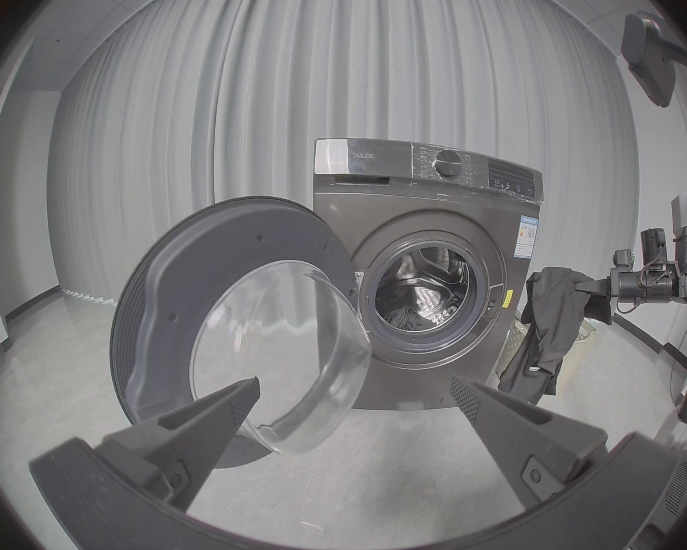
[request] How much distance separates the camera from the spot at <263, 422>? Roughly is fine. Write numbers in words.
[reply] Thirty centimetres.
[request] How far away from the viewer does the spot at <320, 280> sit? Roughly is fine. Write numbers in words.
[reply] Thirty-four centimetres.
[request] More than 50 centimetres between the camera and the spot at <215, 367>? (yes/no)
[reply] No.
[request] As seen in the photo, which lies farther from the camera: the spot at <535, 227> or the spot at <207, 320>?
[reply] The spot at <535, 227>.
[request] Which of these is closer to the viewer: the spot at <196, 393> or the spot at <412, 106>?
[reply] The spot at <196, 393>.
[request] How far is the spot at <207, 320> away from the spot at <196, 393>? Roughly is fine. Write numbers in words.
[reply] Nine centimetres.
